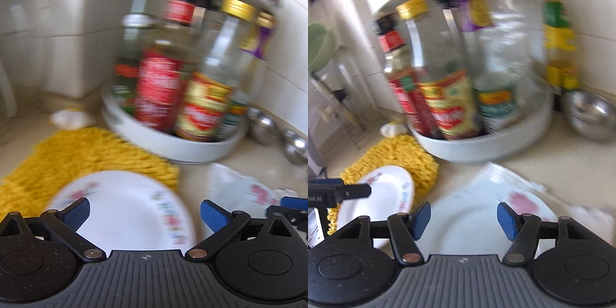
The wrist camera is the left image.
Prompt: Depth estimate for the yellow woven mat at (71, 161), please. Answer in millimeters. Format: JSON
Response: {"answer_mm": 239}

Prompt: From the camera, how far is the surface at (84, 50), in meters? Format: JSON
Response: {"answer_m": 0.250}

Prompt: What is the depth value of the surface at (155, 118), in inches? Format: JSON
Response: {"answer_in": 9.6}

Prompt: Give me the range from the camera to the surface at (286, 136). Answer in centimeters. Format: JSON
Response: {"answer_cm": 38.8}

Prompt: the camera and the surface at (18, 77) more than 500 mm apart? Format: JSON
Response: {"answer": false}

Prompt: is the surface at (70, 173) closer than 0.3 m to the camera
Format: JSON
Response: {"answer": true}

